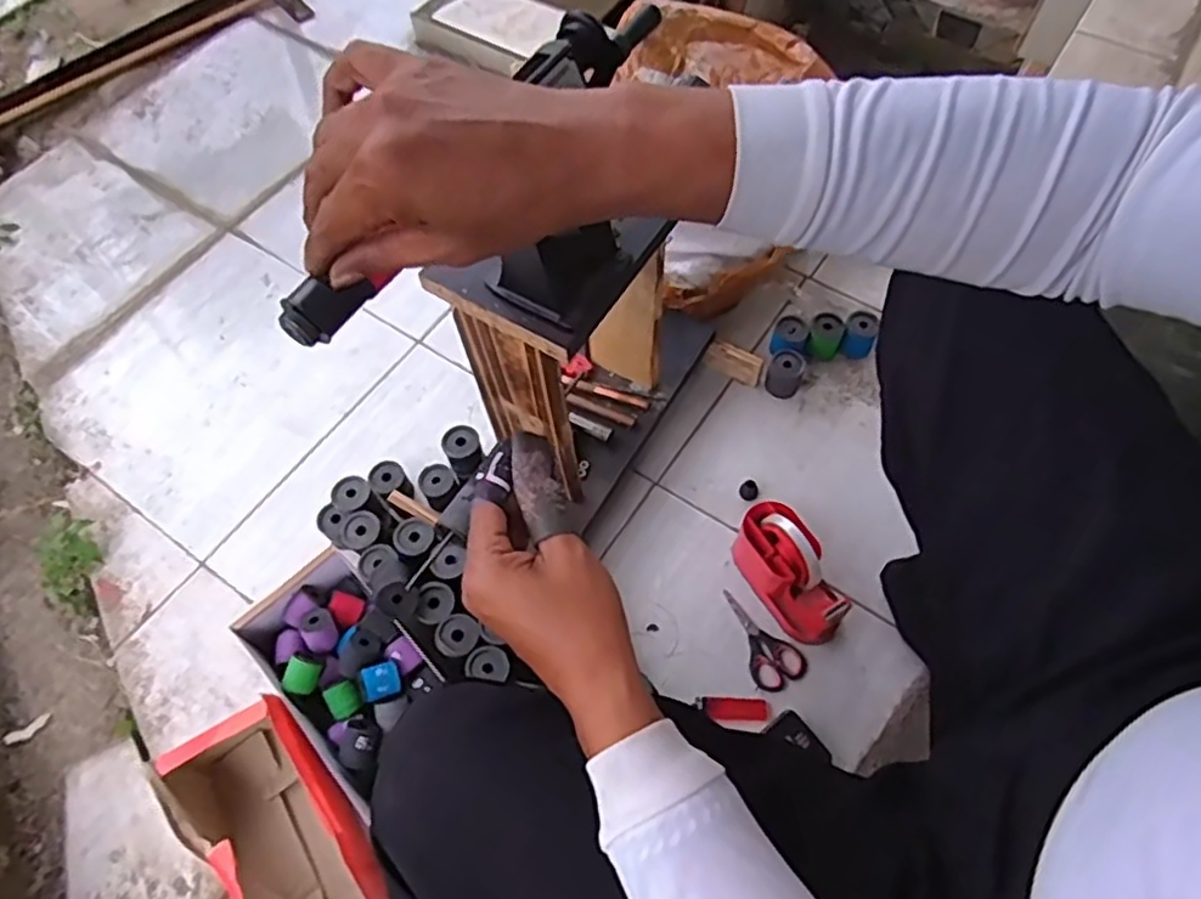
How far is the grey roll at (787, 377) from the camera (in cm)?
99.4
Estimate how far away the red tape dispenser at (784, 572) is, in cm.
83.5
